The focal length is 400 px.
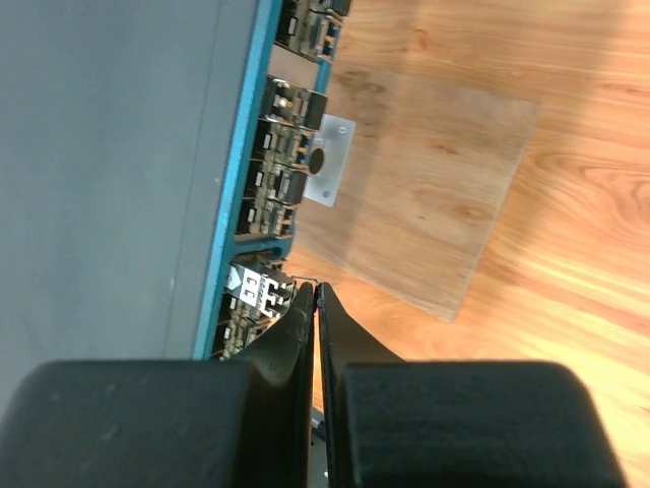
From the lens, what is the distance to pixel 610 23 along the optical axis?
0.32 m

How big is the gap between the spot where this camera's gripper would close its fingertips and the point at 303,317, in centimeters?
3.9

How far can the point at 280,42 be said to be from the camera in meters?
0.13

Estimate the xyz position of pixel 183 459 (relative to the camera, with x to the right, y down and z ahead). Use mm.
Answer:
(-10, 16, 29)

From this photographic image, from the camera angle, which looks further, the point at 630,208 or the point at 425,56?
the point at 425,56

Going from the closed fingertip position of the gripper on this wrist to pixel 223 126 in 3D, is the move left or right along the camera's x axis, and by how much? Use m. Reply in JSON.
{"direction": "left", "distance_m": 0.031}

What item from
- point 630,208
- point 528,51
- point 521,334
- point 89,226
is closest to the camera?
point 89,226

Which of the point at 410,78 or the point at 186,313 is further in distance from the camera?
the point at 410,78

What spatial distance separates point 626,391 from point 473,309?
0.14 meters

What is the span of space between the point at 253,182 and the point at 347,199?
315 millimetres

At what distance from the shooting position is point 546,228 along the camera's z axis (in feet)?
1.17

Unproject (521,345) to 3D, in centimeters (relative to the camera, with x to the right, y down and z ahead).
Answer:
(19.5, 10.0, 37.8)

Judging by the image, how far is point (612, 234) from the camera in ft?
1.08

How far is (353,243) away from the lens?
45.7 cm

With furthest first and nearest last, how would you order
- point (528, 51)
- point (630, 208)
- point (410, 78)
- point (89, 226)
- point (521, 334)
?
point (410, 78), point (521, 334), point (528, 51), point (630, 208), point (89, 226)

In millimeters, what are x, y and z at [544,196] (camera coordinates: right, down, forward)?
(203, -41, 353)

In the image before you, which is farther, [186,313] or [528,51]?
[528,51]

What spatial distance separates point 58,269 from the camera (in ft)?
0.69

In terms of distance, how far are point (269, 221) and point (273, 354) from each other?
0.255ft

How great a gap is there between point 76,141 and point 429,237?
320mm

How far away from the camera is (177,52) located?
141 millimetres

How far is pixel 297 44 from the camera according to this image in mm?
136

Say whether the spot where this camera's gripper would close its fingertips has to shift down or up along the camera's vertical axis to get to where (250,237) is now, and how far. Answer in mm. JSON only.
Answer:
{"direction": "up", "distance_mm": 22}

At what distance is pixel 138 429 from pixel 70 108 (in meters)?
0.20

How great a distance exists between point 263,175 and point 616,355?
0.36 meters

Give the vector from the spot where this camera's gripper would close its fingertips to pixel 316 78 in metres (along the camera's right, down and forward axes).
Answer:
(-0.001, -0.084, 0.004)

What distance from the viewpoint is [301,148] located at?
147 mm
